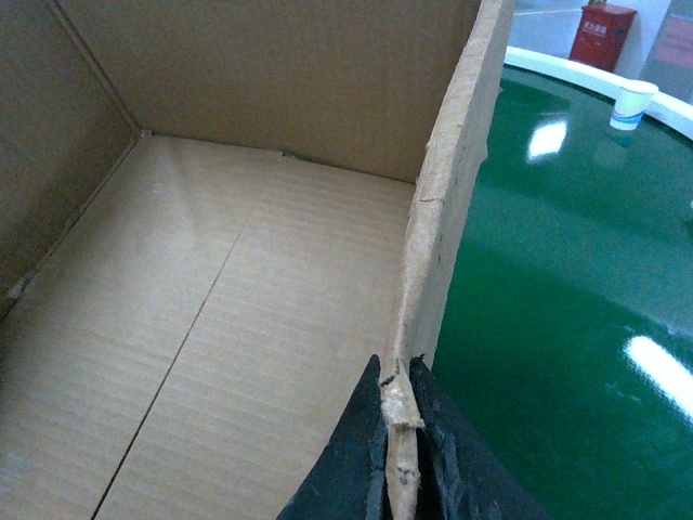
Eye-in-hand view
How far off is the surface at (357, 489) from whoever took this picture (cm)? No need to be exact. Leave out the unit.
6
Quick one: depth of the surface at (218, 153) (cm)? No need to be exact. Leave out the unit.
36
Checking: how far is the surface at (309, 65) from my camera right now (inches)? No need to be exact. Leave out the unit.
11
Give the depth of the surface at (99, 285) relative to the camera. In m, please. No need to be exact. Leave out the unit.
0.31
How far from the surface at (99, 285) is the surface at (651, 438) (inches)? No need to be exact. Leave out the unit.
19
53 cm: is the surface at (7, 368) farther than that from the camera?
No.
